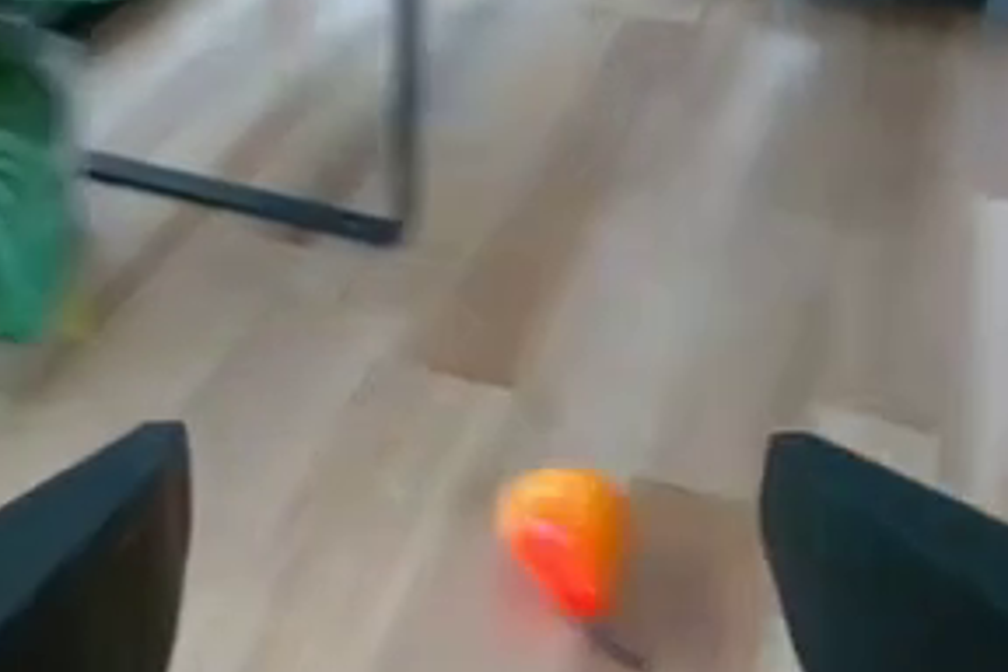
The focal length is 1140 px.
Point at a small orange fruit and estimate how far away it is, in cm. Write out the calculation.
Location: (561, 509)
Edge pixels: (561, 470), (561, 610)
Size in the image = 610 - 470 = 140 px
True size ~ 3.4 cm
Distance = focal length * true size / size in the image = 1140 * 3.4 / 140 = 27.7 cm
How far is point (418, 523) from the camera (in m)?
0.312
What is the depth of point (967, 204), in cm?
43.6
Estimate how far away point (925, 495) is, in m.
0.089
